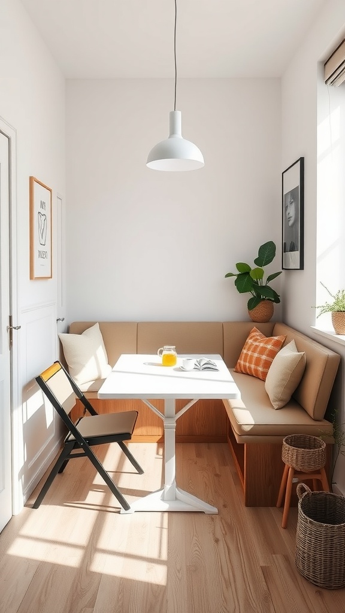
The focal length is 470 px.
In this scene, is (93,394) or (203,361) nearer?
(203,361)

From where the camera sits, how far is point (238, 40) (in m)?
3.41

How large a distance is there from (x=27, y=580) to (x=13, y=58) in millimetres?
2672

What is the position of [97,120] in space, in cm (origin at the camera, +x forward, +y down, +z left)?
(410, -161, 65)

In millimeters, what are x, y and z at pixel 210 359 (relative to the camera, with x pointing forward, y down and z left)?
(3133, 351, -252)

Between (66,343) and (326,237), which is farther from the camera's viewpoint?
(66,343)

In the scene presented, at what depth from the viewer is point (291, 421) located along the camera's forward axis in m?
2.71

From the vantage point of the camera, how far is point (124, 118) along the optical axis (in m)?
4.10

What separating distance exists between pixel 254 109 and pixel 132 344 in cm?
229

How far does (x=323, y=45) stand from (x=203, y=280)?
6.45 ft

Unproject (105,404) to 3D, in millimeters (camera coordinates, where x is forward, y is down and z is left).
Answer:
(3736, 779, 528)

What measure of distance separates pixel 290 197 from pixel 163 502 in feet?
7.94

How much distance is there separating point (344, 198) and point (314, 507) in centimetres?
193

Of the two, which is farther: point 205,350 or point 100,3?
point 205,350

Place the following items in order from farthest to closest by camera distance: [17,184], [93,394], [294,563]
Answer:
1. [93,394]
2. [17,184]
3. [294,563]

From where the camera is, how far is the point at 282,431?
2.67 metres

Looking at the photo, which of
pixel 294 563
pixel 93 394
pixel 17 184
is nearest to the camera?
pixel 294 563

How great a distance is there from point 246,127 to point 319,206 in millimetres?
1366

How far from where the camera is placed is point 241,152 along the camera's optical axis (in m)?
4.12

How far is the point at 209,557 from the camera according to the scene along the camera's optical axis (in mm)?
2238

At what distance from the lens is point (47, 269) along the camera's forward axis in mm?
3322

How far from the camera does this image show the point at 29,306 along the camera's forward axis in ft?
9.63

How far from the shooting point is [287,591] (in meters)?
2.00
